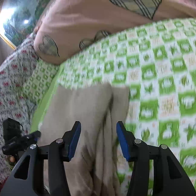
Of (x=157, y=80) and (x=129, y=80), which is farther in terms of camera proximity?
(x=129, y=80)

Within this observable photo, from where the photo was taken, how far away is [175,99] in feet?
0.416

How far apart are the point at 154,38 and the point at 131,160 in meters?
0.326

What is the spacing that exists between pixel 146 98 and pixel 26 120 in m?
0.742

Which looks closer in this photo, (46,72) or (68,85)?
(68,85)

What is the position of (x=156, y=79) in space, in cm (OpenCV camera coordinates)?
(13.1, -4.2, 17.9)

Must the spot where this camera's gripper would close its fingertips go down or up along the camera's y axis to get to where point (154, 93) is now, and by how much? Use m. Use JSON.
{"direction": "up", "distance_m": 0.050}

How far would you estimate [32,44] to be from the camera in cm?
59.5

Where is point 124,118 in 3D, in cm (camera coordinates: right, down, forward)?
(5.5, 4.3, 18.6)

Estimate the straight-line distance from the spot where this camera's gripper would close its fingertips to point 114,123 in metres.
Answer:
0.063

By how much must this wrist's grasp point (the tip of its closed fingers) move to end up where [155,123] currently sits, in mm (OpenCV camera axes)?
(101, 5, 10)

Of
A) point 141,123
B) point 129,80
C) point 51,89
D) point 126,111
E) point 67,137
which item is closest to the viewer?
point 67,137

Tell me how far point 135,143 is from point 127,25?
17.05 inches

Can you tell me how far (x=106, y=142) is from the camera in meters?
0.160

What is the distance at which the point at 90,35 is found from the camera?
15.62 inches

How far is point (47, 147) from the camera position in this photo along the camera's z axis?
7.0 centimetres

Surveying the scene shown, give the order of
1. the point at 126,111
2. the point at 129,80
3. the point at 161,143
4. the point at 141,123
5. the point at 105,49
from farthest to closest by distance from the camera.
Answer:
the point at 105,49
the point at 129,80
the point at 126,111
the point at 141,123
the point at 161,143

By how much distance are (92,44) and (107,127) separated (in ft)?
1.415

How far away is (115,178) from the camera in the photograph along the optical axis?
11.8cm

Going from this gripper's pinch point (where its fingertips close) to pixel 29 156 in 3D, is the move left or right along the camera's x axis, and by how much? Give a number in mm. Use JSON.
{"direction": "left", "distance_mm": 59}

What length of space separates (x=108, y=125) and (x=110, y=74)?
163 millimetres

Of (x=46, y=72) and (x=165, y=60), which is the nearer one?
(x=165, y=60)

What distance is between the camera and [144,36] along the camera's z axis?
9.93 inches

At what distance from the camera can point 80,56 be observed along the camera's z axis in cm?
49.0

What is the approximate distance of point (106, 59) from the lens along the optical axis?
0.317 meters

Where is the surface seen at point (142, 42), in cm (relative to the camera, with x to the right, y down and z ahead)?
(14.8, -18.6, 24.6)

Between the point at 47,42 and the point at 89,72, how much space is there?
44.9cm
